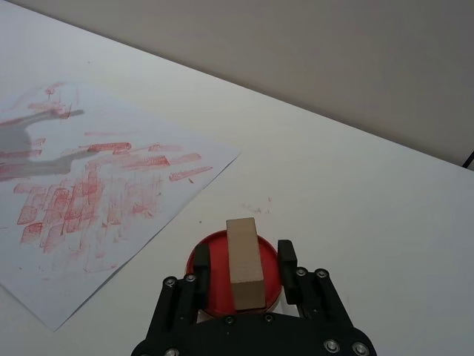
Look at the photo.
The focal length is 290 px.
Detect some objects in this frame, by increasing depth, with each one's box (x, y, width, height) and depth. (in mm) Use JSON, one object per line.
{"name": "wooden block", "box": [227, 218, 39, 92], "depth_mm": 132}
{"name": "white paper sheet", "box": [0, 83, 238, 246], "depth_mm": 266}

